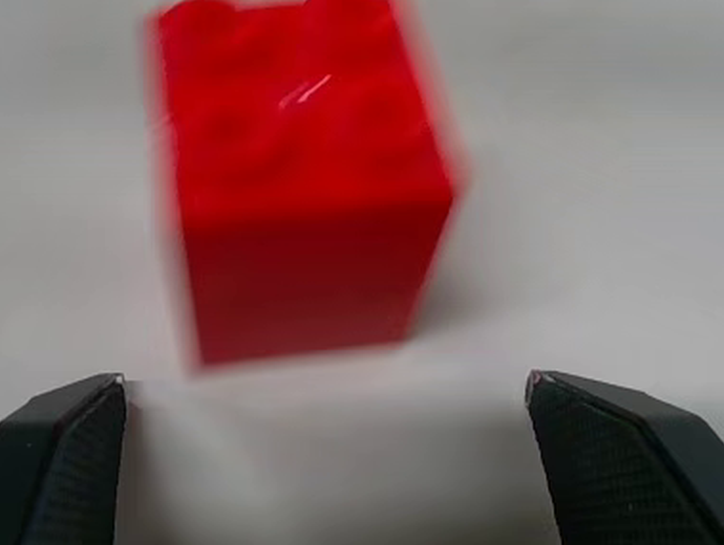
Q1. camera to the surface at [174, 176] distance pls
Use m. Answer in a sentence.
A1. The range from the camera to the surface at [174, 176] is 0.078 meters.

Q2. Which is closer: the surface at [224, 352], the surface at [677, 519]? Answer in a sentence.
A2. Of the surface at [224, 352] and the surface at [677, 519], nearest the camera position is the surface at [677, 519].

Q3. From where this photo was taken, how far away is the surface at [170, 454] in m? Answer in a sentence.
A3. The distance from the camera to the surface at [170, 454] is 0.097 meters.

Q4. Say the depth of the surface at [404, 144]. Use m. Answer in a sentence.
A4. The camera is separated from the surface at [404, 144] by 0.082 meters.

